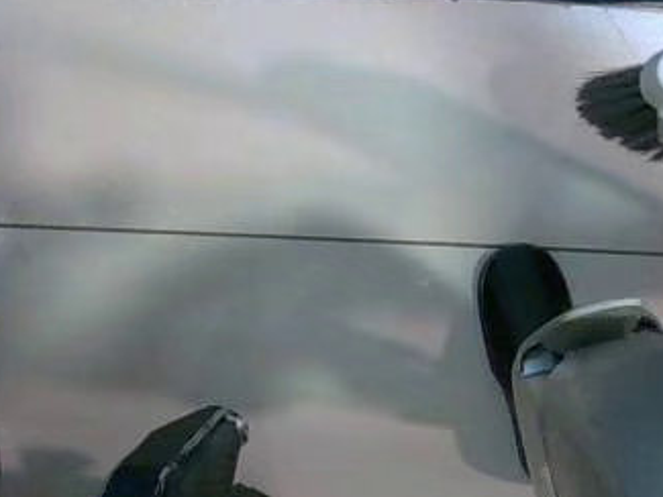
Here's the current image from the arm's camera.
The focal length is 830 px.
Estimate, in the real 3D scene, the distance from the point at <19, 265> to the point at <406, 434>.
32.5cm
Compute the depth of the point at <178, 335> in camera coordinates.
66.5cm
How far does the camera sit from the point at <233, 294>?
65.7cm
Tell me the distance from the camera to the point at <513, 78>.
62.1cm
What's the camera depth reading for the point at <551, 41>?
61.5cm
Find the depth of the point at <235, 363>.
66.2cm
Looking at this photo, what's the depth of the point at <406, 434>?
65.3cm
